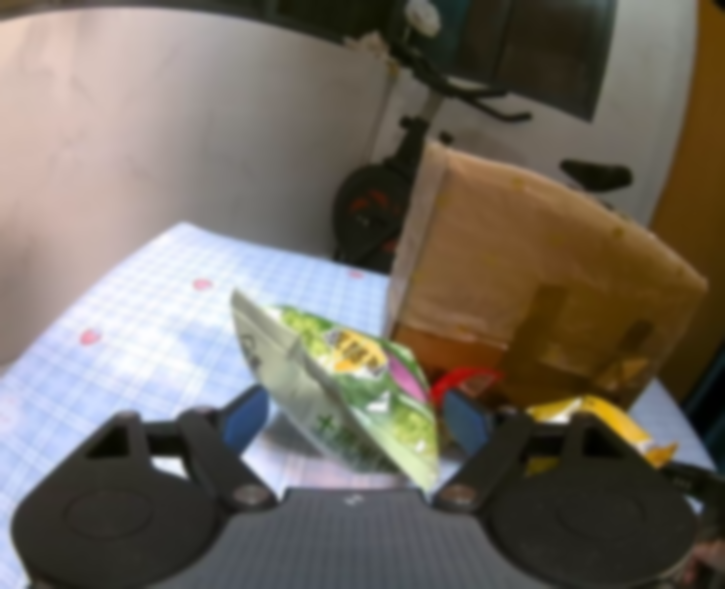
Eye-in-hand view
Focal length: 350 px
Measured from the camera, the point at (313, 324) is 18.9 cm away.
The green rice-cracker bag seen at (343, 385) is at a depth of 16.4 cm.
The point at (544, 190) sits 20.3 cm from the camera.
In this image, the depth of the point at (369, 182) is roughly 130.6 cm.
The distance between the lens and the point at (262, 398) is 12.2 cm.
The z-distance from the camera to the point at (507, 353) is 26.4 cm.
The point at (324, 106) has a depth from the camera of 121.8 cm.
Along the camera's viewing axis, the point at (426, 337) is 26.8 cm out.
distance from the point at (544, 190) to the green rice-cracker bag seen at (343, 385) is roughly 17.7 cm
